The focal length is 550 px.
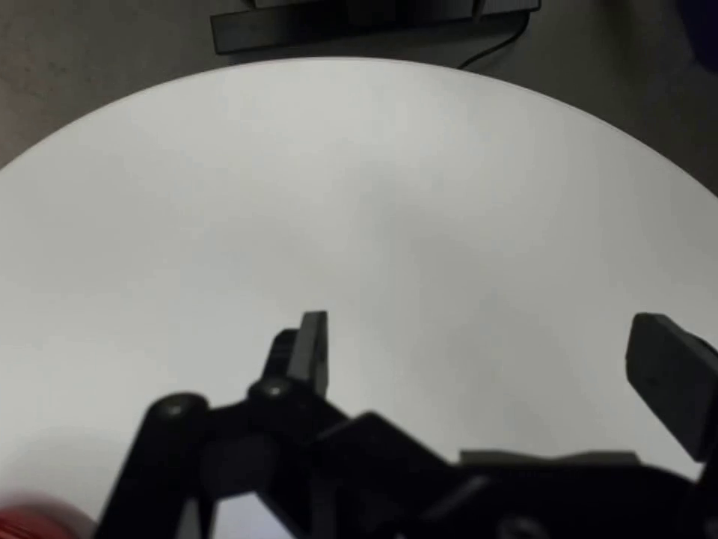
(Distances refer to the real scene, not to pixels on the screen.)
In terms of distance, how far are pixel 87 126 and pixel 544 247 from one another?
36.0 cm

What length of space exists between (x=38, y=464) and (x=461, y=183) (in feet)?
1.430

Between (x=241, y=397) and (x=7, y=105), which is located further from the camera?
(x=7, y=105)

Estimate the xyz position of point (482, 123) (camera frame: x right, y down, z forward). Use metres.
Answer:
(0.090, -0.107, 0.400)

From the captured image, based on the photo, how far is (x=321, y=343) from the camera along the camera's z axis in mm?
145

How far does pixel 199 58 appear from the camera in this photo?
1.116 m

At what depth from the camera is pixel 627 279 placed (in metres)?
0.412

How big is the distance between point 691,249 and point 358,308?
0.255 metres

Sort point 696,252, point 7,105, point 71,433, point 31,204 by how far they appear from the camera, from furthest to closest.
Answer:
point 7,105
point 71,433
point 31,204
point 696,252

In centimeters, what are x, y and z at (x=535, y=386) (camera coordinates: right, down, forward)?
(14.1, 9.4, 43.5)

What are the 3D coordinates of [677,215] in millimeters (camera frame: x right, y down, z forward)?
(236, -40, 399)

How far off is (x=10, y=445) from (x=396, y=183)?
1.328 ft

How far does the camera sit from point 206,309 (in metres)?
0.449

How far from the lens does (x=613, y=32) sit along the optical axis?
1.050m

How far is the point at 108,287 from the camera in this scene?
1.484 ft

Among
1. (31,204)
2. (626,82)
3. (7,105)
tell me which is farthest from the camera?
(7,105)

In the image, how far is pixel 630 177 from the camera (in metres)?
0.397

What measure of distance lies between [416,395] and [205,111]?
0.277 metres

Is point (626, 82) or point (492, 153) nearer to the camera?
point (492, 153)

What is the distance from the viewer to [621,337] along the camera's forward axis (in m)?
0.421

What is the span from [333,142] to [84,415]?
31.5 cm

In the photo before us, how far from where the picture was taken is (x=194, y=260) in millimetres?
442

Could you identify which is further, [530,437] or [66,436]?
[66,436]
